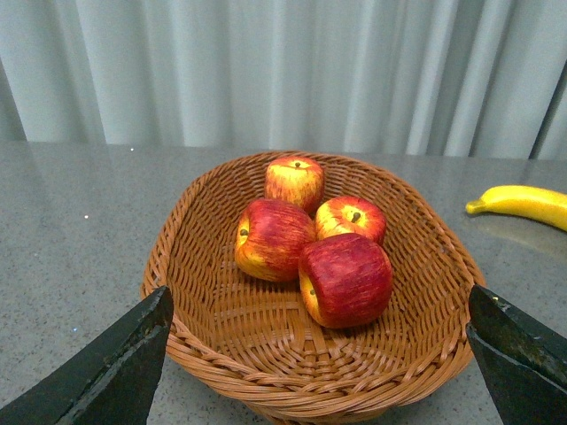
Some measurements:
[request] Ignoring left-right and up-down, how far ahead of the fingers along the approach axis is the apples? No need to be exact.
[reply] About 11 centimetres.
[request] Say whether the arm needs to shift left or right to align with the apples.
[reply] Right.
